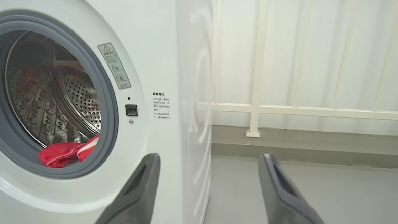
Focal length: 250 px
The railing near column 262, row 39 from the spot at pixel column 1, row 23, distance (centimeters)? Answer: ~91.8 centimeters
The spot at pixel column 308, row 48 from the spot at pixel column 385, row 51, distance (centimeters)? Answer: ~34.1 centimeters
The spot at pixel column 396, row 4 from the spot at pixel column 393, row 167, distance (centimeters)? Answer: ~72.8 centimeters
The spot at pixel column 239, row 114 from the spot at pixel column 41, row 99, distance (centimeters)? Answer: ~90.4 centimeters
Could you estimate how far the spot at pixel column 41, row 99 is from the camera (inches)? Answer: About 29.7 inches from the camera.
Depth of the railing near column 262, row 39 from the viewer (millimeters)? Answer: Maybe 1087 millimeters.
